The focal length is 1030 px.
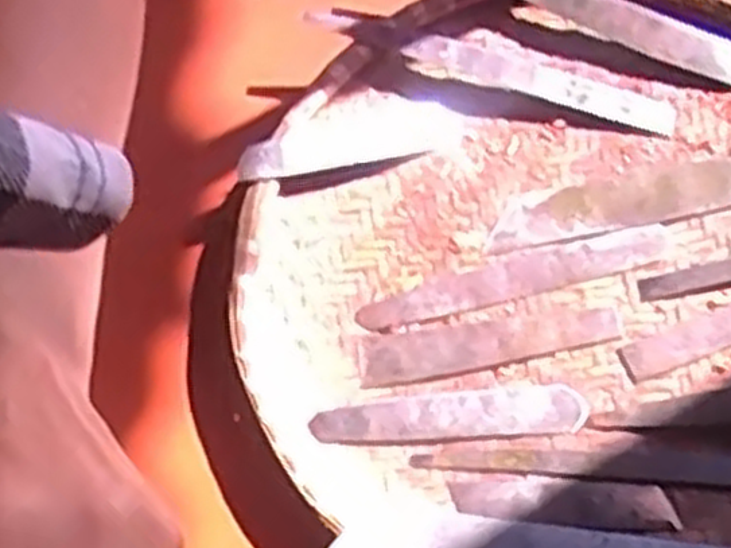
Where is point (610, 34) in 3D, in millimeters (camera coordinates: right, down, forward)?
(126, -121, 544)

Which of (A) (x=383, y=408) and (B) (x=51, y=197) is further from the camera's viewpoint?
(A) (x=383, y=408)

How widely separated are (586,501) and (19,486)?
317 mm

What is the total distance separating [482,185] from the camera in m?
0.54

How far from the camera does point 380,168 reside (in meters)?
0.54

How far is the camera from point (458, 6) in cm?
54.5

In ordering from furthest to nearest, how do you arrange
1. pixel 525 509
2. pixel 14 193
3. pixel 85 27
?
pixel 525 509, pixel 85 27, pixel 14 193

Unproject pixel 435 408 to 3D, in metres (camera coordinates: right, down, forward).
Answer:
(0.034, 0.065, 0.493)

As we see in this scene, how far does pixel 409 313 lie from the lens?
512mm

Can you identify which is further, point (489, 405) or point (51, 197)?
point (489, 405)

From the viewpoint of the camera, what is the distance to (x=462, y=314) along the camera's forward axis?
0.51 meters

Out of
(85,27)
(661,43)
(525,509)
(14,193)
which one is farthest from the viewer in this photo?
(661,43)

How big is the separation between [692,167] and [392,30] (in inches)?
6.53

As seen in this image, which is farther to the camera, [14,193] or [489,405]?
[489,405]

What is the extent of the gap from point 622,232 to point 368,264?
0.13 m

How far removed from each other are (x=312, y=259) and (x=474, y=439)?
0.401 feet

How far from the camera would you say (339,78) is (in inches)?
21.08

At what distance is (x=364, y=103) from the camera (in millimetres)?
544

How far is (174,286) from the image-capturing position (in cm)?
54.1

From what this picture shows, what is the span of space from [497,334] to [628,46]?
16.6 cm

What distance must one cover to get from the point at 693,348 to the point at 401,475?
6.13 inches

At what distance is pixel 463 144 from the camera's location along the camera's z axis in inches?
21.47

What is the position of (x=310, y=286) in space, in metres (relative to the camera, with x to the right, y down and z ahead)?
(-0.027, 0.007, 0.524)
